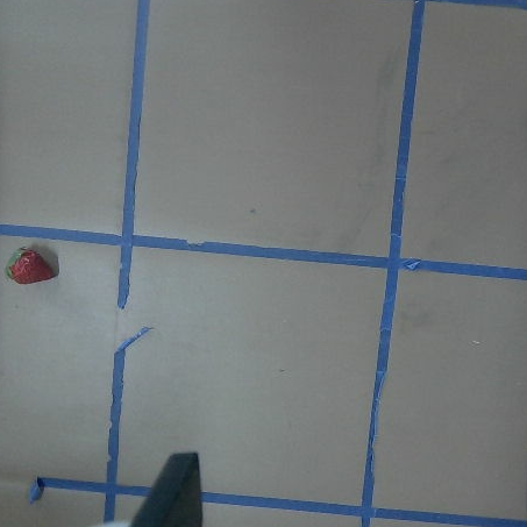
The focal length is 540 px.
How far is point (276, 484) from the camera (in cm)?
51.0
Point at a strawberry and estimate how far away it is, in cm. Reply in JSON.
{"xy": [28, 266], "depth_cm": 46.6}
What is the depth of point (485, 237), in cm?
48.9
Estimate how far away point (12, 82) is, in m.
0.48
